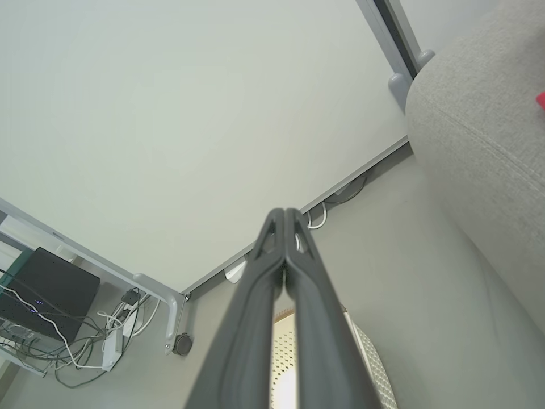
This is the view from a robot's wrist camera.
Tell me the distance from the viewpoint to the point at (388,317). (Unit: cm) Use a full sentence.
Measured from the camera, the point at (388,317) is 54.0 cm away.

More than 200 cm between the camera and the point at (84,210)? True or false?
false

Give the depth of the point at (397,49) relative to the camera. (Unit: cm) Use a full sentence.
The distance from the camera to the point at (397,49) is 59.0 cm.

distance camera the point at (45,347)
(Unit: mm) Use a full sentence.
In this image, the depth of the point at (45,347) is roughly 1585 mm.

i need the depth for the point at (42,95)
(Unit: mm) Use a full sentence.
The point at (42,95) has a depth from the camera of 592 mm.

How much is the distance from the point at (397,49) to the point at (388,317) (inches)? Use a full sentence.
Going straight from the point at (397,49) to the point at (388,317) covers 22.6 in.

